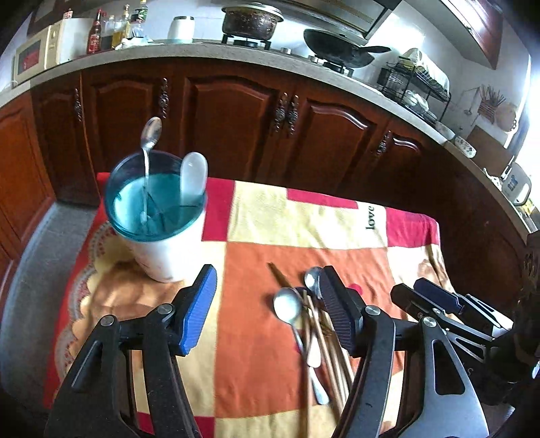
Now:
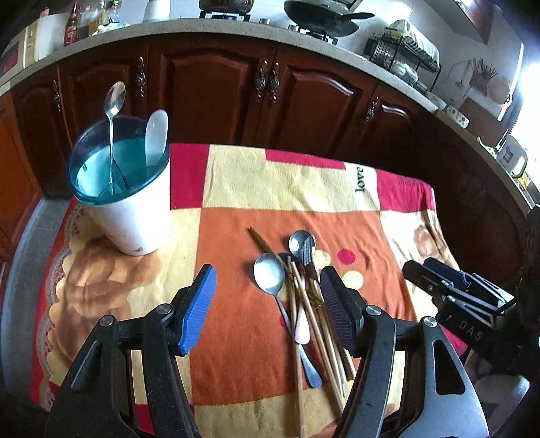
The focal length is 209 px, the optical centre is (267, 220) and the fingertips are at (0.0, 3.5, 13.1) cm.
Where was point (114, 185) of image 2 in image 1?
[149, 220]
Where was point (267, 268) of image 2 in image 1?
[286, 301]
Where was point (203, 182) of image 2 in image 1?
[228, 218]
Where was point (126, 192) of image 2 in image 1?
[165, 234]
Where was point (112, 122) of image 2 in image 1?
[147, 156]
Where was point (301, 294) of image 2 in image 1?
[314, 324]
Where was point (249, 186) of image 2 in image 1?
[270, 223]
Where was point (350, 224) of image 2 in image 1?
[360, 261]
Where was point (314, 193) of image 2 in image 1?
[329, 231]
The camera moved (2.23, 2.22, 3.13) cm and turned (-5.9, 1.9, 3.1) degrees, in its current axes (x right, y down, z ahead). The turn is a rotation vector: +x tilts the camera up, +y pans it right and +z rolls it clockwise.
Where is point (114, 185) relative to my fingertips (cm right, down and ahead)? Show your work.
In image 1: (149, 220)
Lens distortion: too large to triangulate
Depth: about 19.4 cm
Right of the camera: about -18.0 cm
Down from the camera: about -4.1 cm
Offset = (right, down, depth) - fingertips = (-18.0, -4.1, 19.4) - (0.0, 3.5, 13.1) = (-18.0, -7.6, 6.3) cm
Between the fingers? no
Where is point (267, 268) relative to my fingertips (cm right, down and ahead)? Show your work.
In image 1: (286, 301)
Lens distortion: too large to triangulate
Depth: about 25.5 cm
Right of the camera: about 0.1 cm
Down from the camera: about 6.0 cm
Offset = (right, down, depth) - fingertips = (0.1, 6.0, 25.5) - (0.0, 3.5, 13.1) = (0.1, 2.5, 12.4) cm
Between the fingers? no
